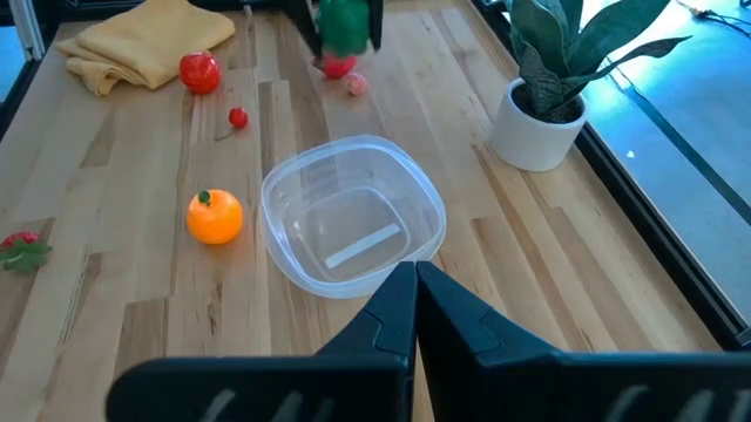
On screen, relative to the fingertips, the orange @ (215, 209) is higher.
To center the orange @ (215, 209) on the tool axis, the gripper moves 17.2 cm to the left and 7.2 cm down.
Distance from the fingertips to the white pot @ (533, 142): 39.6 cm.
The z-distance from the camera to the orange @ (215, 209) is 37.3 cm.
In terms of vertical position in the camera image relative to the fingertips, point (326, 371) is further down.
